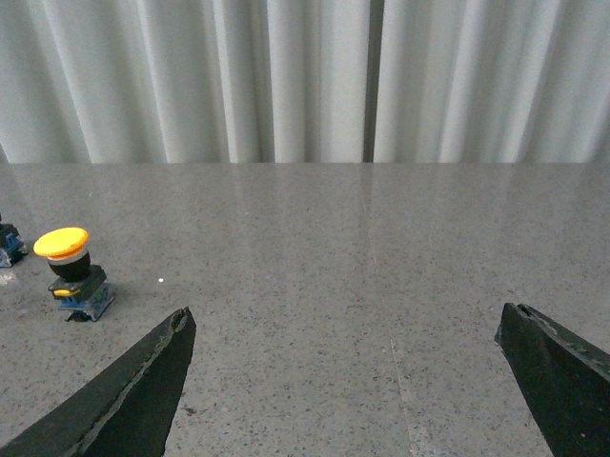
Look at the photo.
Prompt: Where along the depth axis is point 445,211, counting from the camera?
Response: 51.4 centimetres

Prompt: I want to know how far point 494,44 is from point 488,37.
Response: 2.0 centimetres

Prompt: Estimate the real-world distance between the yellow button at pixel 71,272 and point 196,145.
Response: 45.2 centimetres

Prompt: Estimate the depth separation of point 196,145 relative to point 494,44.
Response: 10.5 centimetres

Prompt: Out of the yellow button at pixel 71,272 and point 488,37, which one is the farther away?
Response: point 488,37

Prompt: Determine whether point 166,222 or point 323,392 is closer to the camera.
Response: point 323,392

